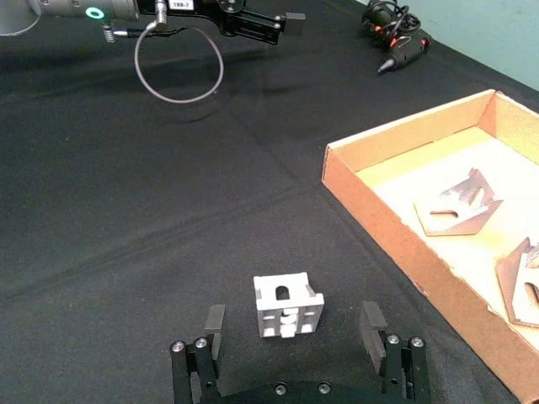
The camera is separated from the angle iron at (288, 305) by 7 inches.
